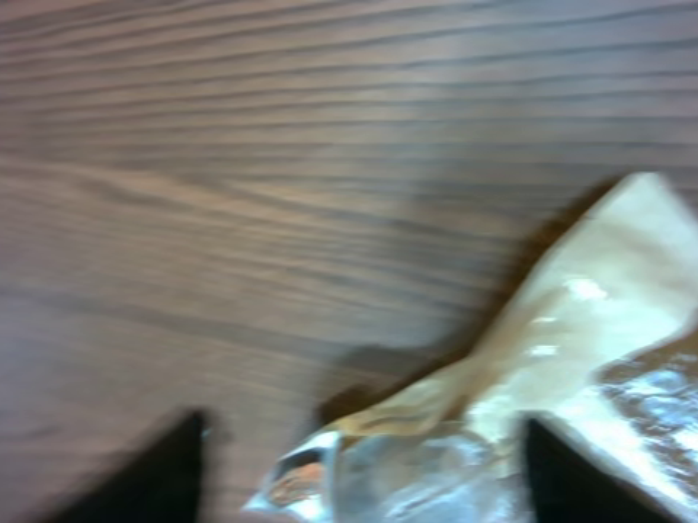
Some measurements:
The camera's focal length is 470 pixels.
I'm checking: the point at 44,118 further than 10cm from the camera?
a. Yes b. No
a

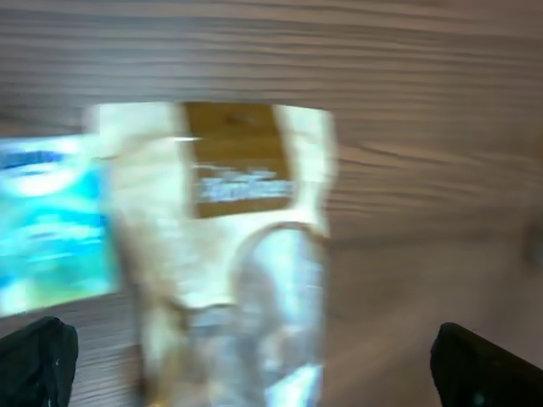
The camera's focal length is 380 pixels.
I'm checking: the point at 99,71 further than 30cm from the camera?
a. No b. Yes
a

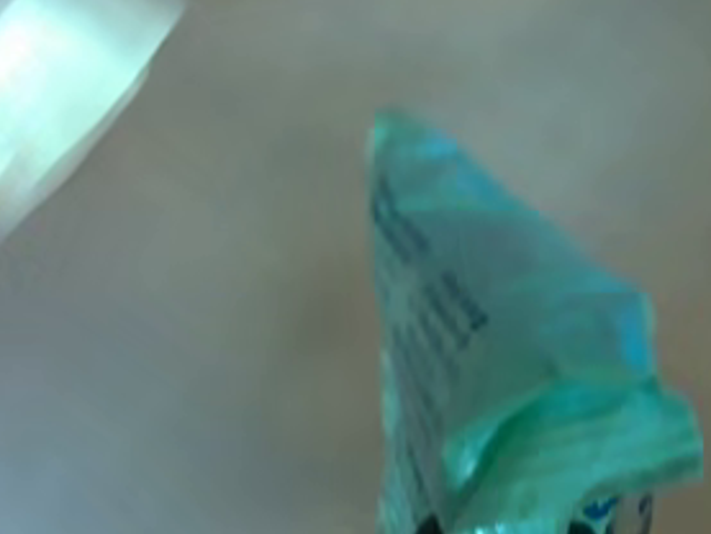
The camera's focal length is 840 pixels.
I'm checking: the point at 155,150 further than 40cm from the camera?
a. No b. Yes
a

